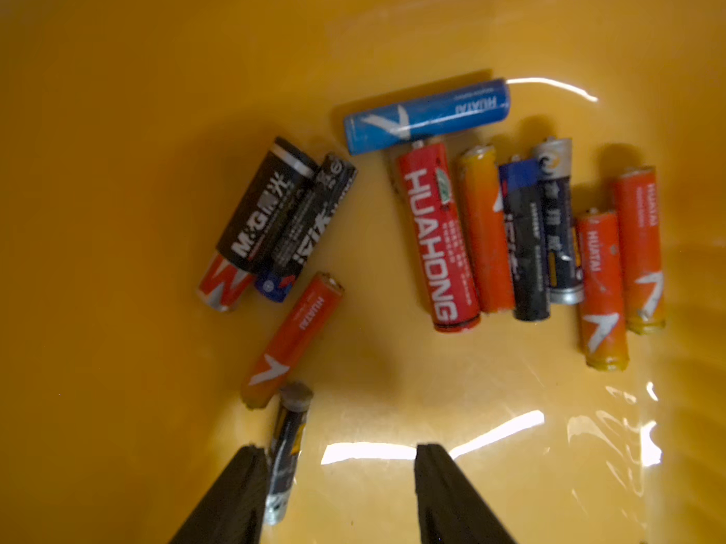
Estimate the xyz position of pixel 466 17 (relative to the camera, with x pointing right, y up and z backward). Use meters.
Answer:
(0.026, 0.060, -0.088)

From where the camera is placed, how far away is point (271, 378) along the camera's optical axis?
3.83 inches

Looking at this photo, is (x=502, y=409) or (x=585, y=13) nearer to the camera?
(x=585, y=13)

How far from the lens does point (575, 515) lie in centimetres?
12.0

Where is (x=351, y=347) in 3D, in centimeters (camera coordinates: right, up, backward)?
(-0.4, -2.0, -10.2)

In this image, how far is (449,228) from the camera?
0.294 ft

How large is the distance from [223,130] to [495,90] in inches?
2.66

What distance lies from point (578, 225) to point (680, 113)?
0.113 ft

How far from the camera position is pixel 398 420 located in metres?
0.109

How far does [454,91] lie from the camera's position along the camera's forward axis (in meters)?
0.084

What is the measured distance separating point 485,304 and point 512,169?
3.4 centimetres

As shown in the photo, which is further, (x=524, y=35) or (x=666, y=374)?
(x=666, y=374)

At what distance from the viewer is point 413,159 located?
0.086 metres

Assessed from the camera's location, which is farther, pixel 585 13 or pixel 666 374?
pixel 666 374

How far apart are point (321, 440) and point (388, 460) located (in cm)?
2.3

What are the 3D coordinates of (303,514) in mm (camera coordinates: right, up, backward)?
(-19, -74, -114)

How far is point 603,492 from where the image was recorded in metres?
0.119

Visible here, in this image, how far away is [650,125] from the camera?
0.312ft

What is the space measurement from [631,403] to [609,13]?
0.105m

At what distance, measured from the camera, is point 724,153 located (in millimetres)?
89
